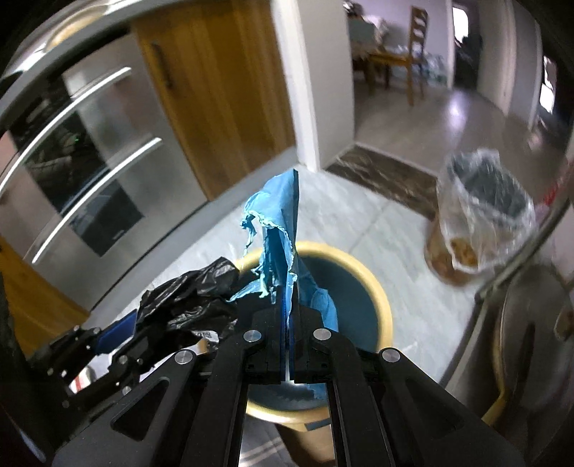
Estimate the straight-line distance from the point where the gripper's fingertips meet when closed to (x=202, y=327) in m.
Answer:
0.078

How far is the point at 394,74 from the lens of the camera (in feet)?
6.301

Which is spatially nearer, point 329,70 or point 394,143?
point 329,70

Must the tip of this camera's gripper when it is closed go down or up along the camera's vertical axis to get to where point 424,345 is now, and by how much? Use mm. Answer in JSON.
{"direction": "down", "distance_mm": 223}

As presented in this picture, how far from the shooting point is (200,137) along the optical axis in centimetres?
55.3

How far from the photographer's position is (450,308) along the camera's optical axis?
447 millimetres

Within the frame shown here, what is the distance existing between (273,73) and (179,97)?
33.9 centimetres

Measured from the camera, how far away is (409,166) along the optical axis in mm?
823

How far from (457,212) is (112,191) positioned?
0.795m

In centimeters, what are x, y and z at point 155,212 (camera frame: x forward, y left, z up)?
(56.4, 38.4, 7.5)

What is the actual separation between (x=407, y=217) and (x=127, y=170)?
2.776 ft

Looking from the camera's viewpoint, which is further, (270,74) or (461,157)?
(270,74)

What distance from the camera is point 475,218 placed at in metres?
0.291

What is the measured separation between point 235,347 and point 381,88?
2317mm

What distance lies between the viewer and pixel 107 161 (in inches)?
15.12

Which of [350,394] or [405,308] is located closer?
[350,394]

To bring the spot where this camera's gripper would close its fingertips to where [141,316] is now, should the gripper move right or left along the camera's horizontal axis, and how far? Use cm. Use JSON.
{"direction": "left", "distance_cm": 10.5}

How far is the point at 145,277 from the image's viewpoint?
2.083ft

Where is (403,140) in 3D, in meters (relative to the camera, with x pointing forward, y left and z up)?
(0.964, -0.614, 0.510)

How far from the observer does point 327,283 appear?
0.362 meters

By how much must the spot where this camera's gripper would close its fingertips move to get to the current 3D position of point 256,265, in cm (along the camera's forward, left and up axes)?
(20.2, 4.7, -0.6)

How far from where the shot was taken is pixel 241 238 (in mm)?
717

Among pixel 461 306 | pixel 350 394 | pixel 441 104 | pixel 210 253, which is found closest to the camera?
pixel 350 394

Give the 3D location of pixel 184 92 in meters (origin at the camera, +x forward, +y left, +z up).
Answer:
(0.443, 0.269, 0.380)

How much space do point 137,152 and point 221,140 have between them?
0.270 m

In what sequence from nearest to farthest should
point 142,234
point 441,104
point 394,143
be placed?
point 142,234 → point 394,143 → point 441,104

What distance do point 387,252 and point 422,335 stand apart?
25.8cm
